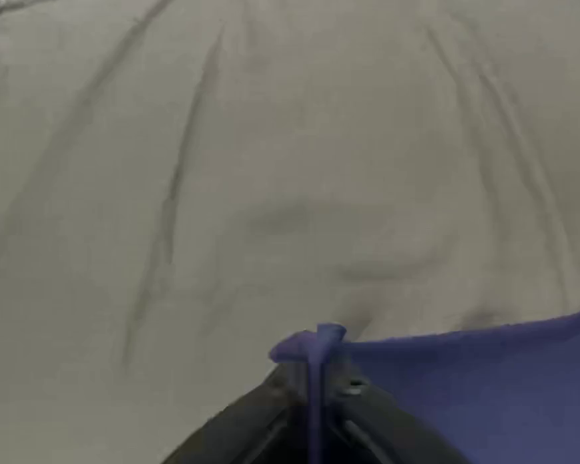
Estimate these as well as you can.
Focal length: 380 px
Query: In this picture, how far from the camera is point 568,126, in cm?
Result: Approx. 27.3 cm.
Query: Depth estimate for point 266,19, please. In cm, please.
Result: Approx. 41.1 cm.
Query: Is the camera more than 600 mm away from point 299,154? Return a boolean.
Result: False
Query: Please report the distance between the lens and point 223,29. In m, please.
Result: Approx. 0.402 m.
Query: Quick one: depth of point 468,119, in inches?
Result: Approx. 11.0 in.
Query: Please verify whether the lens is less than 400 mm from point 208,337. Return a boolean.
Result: True
